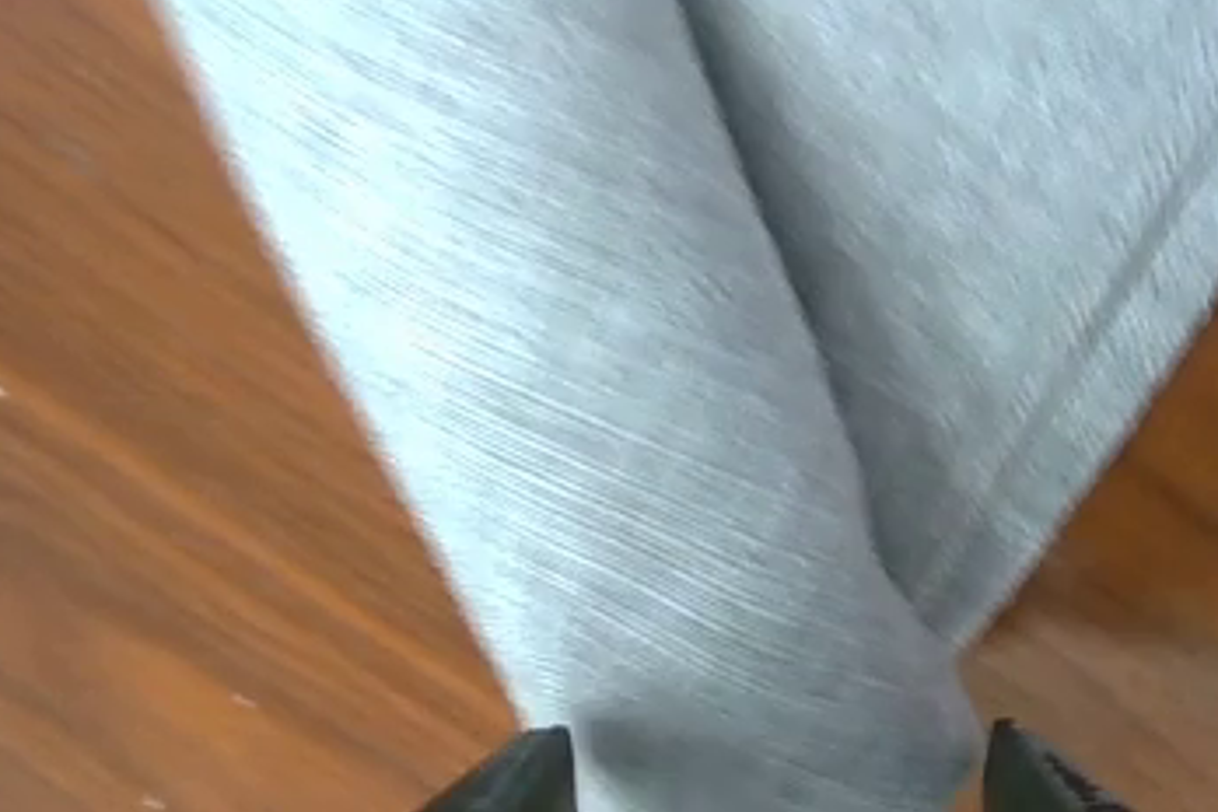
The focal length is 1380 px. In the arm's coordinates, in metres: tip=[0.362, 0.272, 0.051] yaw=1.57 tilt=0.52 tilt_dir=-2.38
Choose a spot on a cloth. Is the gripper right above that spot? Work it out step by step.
Cloth: pixel (754, 131)
Going straight down, the gripper lands at: (774, 754)
Gap right in the picture: about -0.014 m
Gap up in the picture: about 0.059 m
Picture right, in the arm's axes = (cos(yaw), sin(yaw)) = (cos(1.57), sin(1.57)) = (0.001, 1.000)
Picture up, in the arm's axes = (-sin(yaw), cos(yaw)) = (-1.000, 0.001)
Move = gap right * picture right + gap up * picture up = -0.014 * (0.001, 1.000) + 0.059 * (-1.000, 0.001) = (-0.059, -0.014) m
New position = tip + move = (0.362, 0.272) + (-0.059, -0.014) = (0.303, 0.258) m
Distance to move = sqrt((-0.059)^2 + (-0.014)^2) = 0.061 m
Lined up (within 0.02 m)? 0.061 >= 0.02, so no
